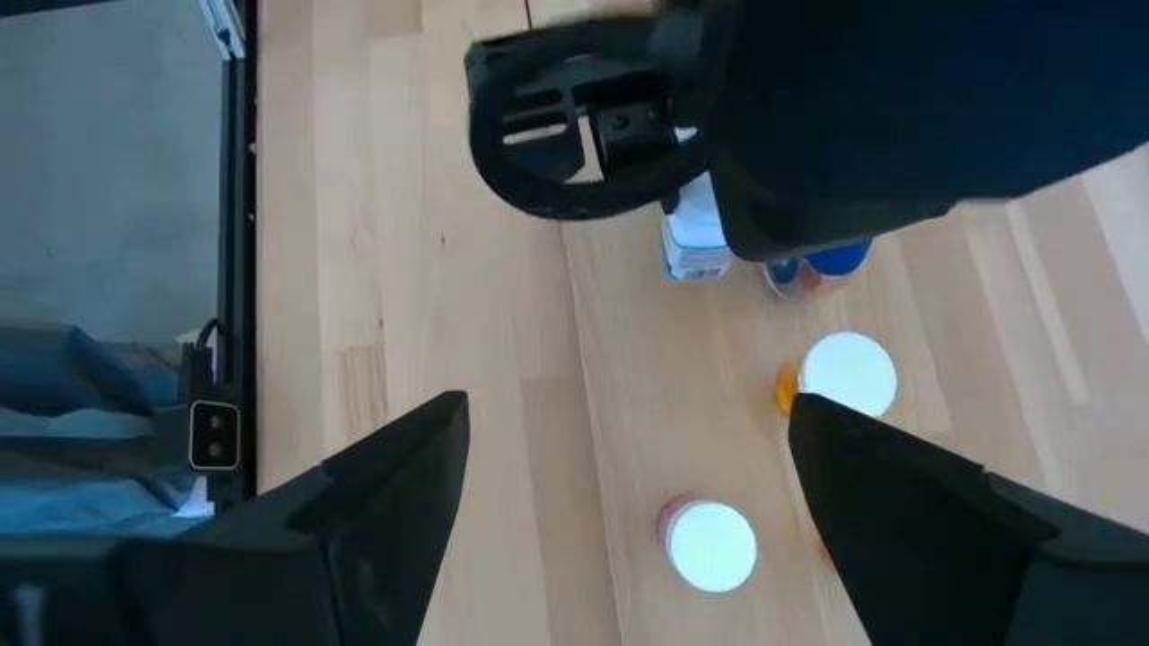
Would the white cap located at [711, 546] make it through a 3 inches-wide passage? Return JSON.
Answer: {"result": true}
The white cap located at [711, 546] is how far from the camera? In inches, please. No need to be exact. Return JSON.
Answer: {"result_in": 10}
